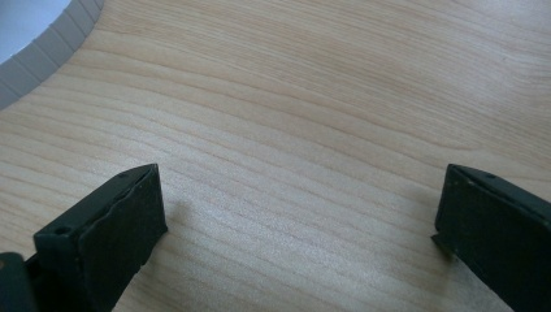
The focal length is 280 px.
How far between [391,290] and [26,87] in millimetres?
162

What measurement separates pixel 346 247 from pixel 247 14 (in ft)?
0.39

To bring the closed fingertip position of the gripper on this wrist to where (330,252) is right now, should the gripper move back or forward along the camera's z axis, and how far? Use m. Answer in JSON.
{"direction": "back", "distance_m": 0.021}

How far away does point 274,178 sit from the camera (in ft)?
0.34

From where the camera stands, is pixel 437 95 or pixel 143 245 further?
pixel 437 95

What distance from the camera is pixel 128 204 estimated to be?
6.7 cm

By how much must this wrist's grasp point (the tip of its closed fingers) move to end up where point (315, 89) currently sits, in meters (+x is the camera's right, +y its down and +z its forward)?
(0.009, -0.037, 0.009)

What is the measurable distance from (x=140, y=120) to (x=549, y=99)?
17.1cm

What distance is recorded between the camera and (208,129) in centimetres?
11.3

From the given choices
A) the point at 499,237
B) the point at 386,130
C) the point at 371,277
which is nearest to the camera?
the point at 499,237

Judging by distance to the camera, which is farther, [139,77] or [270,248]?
[139,77]

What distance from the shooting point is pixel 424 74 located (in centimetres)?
12.5

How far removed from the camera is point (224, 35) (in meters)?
0.14

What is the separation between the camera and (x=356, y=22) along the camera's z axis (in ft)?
0.46

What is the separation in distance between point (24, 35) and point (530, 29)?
231 mm

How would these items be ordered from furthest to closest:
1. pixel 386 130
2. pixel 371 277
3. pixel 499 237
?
1. pixel 386 130
2. pixel 371 277
3. pixel 499 237

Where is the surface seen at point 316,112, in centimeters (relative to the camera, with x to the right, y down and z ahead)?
(1.7, -1.8, 11.6)

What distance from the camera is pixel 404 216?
3.81 inches

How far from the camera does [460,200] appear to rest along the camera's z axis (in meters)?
0.07

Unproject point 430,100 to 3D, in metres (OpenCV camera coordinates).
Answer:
(0.066, -0.024, 0.119)

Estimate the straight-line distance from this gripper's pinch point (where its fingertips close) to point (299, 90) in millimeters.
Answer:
38

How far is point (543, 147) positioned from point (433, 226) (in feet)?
0.19

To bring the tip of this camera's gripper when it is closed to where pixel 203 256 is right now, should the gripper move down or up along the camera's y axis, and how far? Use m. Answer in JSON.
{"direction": "down", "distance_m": 0.024}

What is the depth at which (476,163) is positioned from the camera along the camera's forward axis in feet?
0.35

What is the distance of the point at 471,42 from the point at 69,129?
0.18 metres

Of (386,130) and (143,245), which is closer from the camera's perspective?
(143,245)

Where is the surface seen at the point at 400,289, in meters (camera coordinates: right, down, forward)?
(0.039, 0.041, 0.087)
